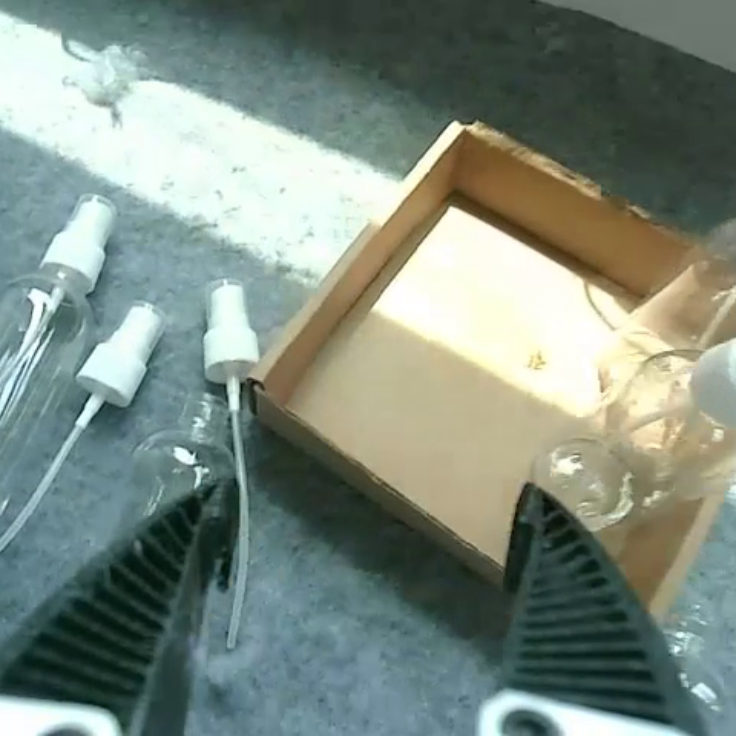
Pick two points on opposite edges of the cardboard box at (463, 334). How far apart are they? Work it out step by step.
Actual size ≈ 12.2 cm
Opposite edges: (341, 261), (591, 411)
Size in pixels = √((591 - 341)² + (411 - 261)²) = 292 px
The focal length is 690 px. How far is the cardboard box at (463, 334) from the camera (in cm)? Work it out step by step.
Distance = focal length × actual size / size in pixels = 690 × 12.2 / 292 = 28.8 cm
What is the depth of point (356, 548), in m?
0.263
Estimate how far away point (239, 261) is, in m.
0.313
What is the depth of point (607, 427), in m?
0.283
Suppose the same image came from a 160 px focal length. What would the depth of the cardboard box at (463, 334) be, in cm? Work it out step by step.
Distance = focal length × actual size / size in pixels = 160 × 12.2 / 292 = 6.7 cm
